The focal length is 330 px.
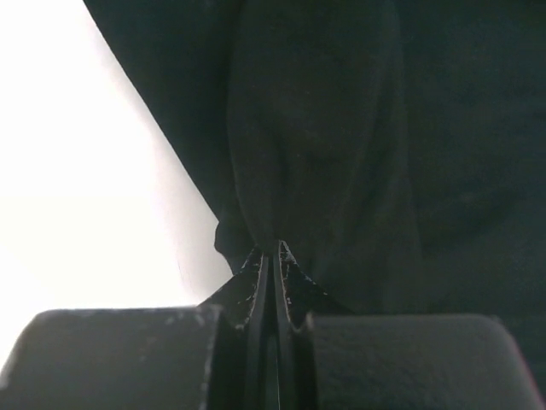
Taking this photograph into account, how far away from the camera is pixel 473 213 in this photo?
0.199 meters

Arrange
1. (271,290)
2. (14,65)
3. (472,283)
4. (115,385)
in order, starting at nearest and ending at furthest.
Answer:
(115,385)
(271,290)
(14,65)
(472,283)

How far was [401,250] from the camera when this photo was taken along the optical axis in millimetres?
185

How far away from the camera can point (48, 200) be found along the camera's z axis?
0.140m

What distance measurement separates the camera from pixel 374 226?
178mm

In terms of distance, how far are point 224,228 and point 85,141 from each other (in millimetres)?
70

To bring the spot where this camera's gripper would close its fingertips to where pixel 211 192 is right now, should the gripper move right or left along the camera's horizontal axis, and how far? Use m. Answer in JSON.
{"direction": "left", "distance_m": 0.028}

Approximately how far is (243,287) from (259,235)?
2.33 inches

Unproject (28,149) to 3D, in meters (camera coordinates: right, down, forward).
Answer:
(-0.101, -0.025, 0.135)

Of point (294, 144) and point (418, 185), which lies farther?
point (418, 185)

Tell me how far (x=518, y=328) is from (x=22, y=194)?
0.976 ft

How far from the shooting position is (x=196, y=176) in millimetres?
154

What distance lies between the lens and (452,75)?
0.597 ft

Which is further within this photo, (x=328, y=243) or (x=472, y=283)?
(x=472, y=283)

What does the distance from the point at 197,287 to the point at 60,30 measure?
0.124 m

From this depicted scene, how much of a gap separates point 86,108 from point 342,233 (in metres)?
0.131

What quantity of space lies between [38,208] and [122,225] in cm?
3.4

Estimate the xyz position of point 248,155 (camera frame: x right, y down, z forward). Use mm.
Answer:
(-11, -24, 151)

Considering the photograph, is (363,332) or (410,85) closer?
(363,332)

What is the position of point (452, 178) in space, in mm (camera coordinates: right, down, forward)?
(104, -18, 192)

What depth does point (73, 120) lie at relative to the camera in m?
0.138

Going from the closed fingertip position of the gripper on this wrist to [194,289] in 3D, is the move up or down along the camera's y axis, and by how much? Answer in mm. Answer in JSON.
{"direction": "down", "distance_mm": 22}

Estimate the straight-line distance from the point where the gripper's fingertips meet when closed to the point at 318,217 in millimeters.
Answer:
31

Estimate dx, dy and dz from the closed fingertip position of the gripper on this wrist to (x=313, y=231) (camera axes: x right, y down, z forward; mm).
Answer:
(21, -7, 16)

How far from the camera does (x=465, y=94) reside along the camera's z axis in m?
0.186

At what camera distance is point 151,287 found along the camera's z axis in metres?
0.158

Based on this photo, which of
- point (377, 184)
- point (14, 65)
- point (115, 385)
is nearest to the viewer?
point (115, 385)
